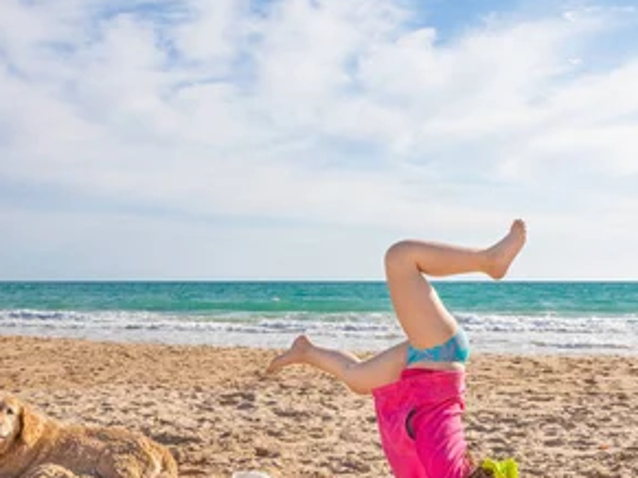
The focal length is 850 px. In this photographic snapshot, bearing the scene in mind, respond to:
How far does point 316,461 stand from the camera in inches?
261

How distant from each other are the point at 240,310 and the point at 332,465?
28.4 m

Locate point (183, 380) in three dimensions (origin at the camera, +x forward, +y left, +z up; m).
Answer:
(11.81, 1.87, -1.97)

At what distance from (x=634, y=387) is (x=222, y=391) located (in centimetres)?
526

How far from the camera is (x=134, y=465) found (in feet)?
18.7

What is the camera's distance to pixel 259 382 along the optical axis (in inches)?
446

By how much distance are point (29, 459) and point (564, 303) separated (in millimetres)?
36263

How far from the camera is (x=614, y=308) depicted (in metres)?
35.0

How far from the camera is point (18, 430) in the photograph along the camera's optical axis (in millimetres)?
5763

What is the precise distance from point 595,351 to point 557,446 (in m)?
10.8

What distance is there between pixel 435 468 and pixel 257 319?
25.7 meters

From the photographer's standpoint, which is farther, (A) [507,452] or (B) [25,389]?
(B) [25,389]

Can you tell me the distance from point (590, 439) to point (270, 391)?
13.9 feet

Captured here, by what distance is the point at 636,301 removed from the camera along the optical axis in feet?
132

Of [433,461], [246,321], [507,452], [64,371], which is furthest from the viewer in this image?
[246,321]

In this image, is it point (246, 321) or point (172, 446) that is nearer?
point (172, 446)

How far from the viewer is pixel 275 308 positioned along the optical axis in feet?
116

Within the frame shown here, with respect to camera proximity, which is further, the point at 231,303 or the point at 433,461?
the point at 231,303

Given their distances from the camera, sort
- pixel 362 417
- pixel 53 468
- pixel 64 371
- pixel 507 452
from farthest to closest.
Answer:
pixel 64 371
pixel 362 417
pixel 507 452
pixel 53 468

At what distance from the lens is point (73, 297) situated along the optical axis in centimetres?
4732

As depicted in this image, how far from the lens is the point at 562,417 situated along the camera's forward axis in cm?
844

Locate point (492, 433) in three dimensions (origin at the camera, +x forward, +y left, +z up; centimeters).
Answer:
(778, -162, -182)

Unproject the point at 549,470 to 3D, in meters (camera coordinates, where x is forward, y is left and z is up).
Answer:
(6.25, -1.75, -1.76)
